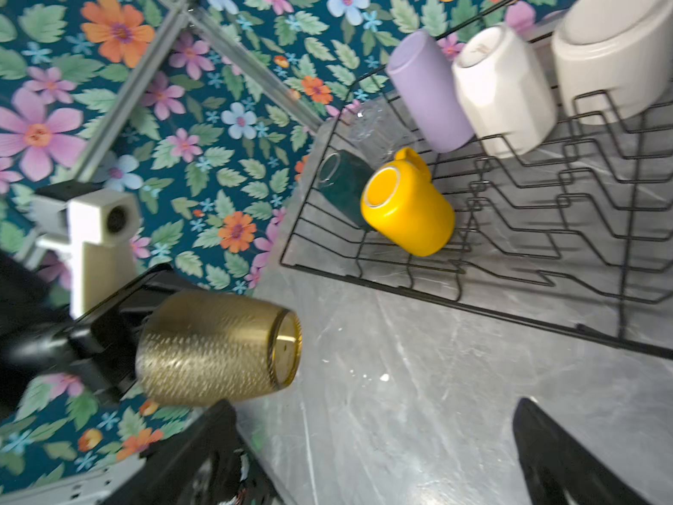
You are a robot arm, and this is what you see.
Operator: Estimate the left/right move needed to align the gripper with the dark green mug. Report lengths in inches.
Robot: Left: 1.3 in
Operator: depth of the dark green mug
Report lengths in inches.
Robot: 15.4 in
